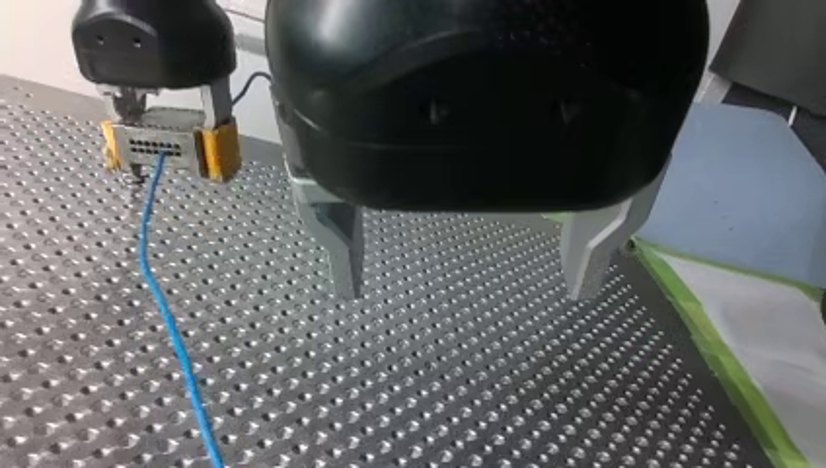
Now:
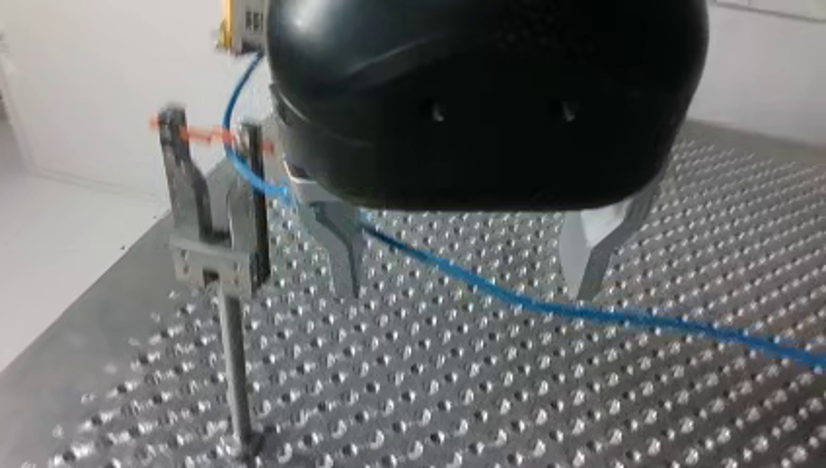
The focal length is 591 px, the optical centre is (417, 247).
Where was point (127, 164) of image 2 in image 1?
out of view
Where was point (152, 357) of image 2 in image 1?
out of view
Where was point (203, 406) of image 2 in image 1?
out of view
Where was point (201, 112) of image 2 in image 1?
out of view
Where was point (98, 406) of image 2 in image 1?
out of view
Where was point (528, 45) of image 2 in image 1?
on the gripper
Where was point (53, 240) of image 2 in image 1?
out of view
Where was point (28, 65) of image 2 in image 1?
out of view
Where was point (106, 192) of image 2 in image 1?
out of view
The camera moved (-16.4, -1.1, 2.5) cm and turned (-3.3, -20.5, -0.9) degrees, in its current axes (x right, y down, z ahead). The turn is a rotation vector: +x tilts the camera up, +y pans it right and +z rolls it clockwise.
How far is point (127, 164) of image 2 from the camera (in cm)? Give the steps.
In image 1: out of view, so can't triangulate
Depth by eye ≈ 153.4 cm
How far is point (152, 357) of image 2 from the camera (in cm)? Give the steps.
In image 1: out of view, so can't triangulate
Depth by eye ≈ 32.3 cm
